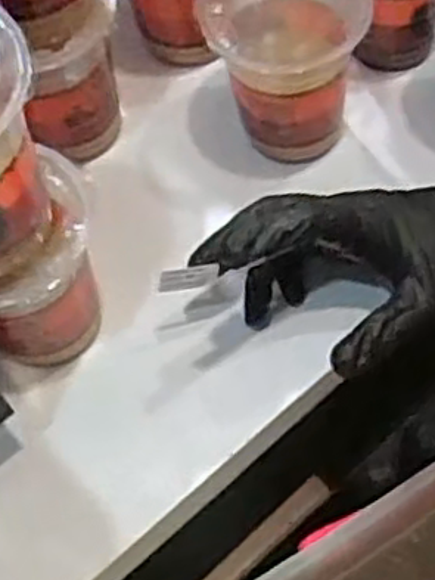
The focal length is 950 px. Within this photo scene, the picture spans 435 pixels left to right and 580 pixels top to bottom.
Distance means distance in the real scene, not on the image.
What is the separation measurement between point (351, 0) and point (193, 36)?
0.12 metres

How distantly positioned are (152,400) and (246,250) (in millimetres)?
117

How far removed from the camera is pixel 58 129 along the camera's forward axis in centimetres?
56.1

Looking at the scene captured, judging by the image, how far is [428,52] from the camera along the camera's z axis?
605 mm

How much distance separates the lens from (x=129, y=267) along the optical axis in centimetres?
55.7

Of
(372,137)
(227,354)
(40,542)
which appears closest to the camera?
(40,542)

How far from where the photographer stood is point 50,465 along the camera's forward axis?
0.50 meters

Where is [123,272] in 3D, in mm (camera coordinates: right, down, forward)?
(-53, -10, 555)

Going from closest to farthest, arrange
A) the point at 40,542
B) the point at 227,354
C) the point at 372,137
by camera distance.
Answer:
the point at 40,542
the point at 227,354
the point at 372,137

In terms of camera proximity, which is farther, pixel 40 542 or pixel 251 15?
pixel 251 15

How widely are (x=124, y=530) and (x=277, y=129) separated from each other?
238mm

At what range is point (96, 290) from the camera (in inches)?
21.65

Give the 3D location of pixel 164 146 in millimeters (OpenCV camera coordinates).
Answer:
(-32, -88, 600)

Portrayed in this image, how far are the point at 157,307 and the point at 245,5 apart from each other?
0.18 meters

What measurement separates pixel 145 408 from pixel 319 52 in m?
0.21

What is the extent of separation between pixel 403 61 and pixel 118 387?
27.4 centimetres

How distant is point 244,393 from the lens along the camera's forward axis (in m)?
0.52

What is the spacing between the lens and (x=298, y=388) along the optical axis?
20.24 inches

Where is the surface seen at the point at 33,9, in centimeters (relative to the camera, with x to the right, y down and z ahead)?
(-8.8, -13.6, 48.6)

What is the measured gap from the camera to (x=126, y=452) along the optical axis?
0.50 m

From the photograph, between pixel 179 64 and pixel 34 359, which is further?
pixel 179 64

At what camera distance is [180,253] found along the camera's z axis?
0.57 metres
